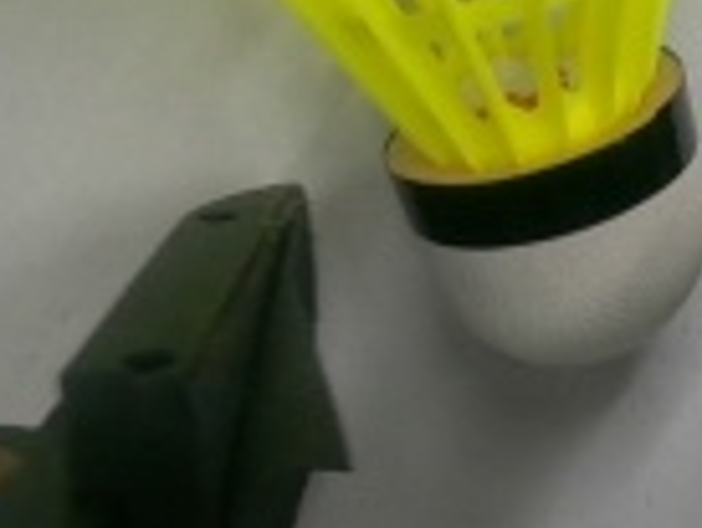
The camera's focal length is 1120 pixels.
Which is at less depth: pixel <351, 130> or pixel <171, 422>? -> Pixel <171, 422>.
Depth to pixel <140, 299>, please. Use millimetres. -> Approx. 76mm.
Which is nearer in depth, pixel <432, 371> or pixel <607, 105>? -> Pixel <607, 105>.
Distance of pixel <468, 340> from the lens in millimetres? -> Approx. 114mm.
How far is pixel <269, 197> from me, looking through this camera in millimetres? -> Approx. 95mm.
